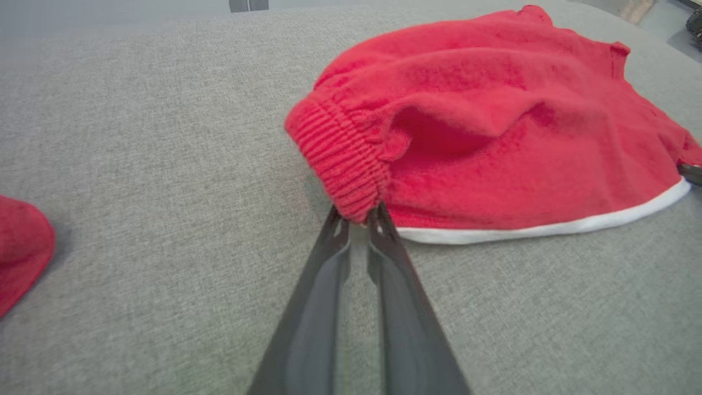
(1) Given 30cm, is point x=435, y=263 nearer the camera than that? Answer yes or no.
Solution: yes
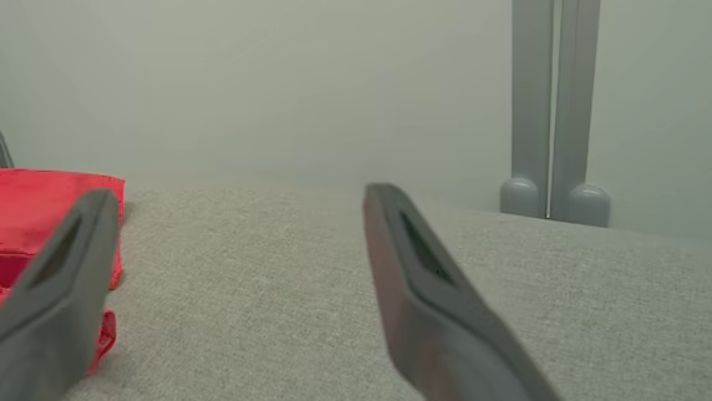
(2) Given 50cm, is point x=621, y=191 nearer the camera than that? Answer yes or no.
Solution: no
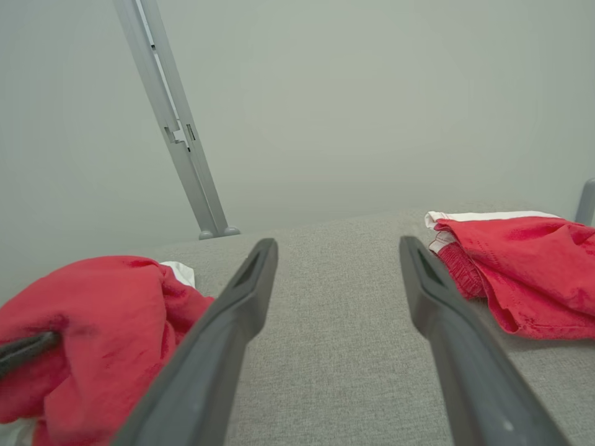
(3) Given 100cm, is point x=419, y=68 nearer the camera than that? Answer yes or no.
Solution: yes
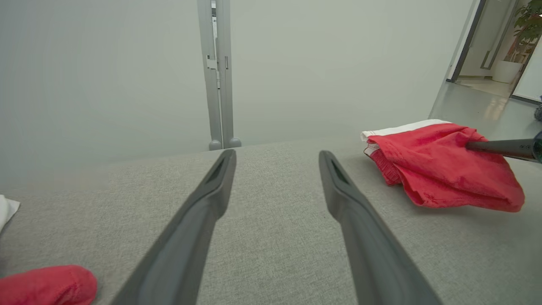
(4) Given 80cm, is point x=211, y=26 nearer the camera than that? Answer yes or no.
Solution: yes
